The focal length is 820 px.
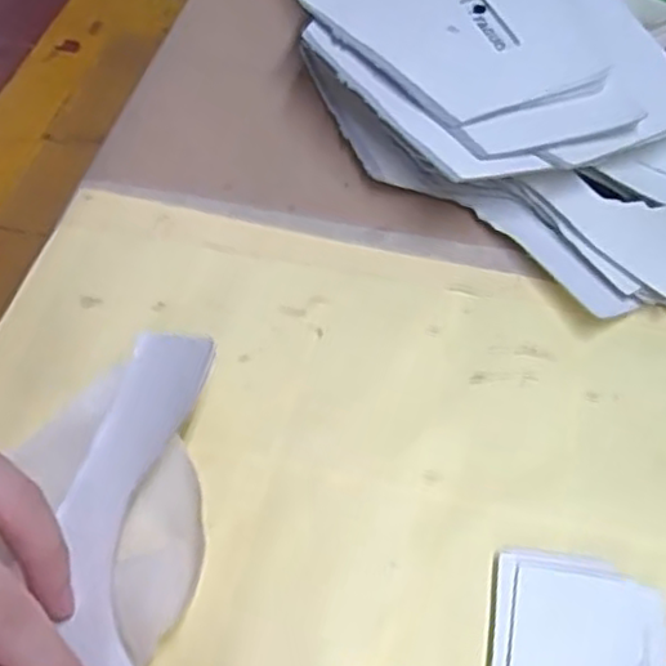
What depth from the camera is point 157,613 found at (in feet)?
0.800

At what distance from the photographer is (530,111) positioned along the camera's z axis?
0.308 metres

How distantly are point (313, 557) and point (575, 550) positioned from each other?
81 millimetres

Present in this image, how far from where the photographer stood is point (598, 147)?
30.8cm

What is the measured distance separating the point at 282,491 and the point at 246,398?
3.6 centimetres

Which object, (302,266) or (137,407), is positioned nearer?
(137,407)

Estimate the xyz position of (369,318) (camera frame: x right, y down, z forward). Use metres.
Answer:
(0.014, -0.006, 0.306)

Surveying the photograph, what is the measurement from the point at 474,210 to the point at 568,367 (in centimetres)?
7.6

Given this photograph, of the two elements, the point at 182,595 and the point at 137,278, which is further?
the point at 137,278

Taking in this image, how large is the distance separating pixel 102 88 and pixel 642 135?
48.74 inches

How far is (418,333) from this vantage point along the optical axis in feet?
0.996

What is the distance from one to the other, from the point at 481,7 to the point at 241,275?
0.495 feet

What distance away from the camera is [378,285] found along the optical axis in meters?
0.313

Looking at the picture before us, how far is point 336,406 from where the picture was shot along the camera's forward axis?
11.32 inches

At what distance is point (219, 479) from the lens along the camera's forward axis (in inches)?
10.85

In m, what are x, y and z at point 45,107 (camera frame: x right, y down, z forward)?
(-0.458, -0.365, 1.350)

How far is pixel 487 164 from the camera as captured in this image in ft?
0.988

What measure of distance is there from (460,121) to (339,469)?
138 mm

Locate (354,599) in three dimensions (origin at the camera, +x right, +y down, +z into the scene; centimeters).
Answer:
(0.7, 7.9, 25.2)

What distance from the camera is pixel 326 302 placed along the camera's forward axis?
1.016ft

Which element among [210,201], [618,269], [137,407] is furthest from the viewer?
[210,201]

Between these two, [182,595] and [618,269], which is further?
[618,269]

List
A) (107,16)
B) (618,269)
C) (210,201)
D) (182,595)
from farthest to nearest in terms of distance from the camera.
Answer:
(107,16)
(210,201)
(618,269)
(182,595)
